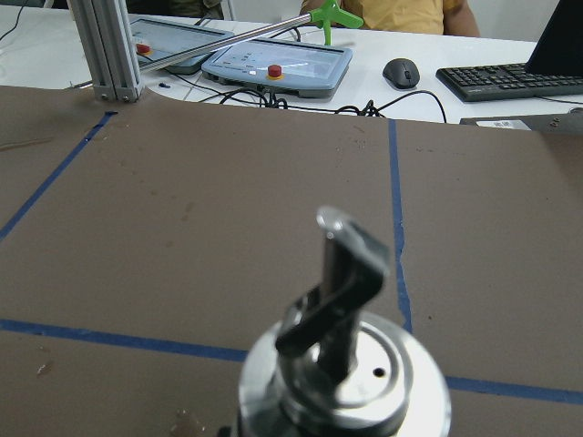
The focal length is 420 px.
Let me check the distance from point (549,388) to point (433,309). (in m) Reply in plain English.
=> About 0.100 metres, straight-line.
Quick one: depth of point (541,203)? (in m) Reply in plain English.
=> Roughly 0.482 metres.
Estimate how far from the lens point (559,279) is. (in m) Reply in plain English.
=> About 0.397 metres.
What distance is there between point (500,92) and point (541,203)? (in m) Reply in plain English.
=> ~0.490 metres
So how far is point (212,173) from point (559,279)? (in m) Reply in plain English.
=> About 0.382 metres.
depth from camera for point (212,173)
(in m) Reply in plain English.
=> Its depth is about 0.505 metres.
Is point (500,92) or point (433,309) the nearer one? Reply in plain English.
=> Point (433,309) is nearer.
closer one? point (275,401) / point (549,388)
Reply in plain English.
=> Point (275,401) is nearer.
